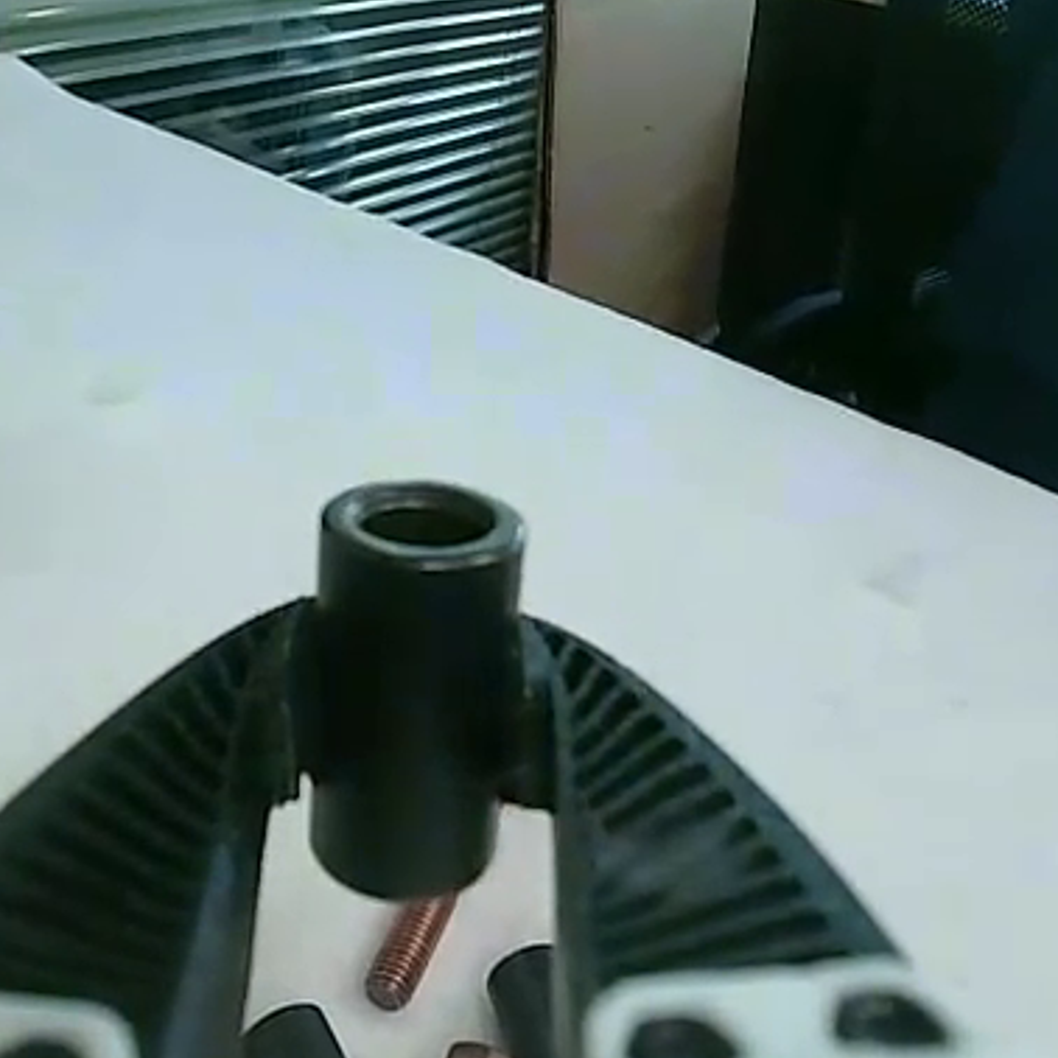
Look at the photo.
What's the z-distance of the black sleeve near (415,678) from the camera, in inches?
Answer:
That's 4.7in.
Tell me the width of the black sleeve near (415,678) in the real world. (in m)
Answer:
Probably around 0.023m.
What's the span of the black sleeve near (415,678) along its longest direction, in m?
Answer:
It's 0.042m long.
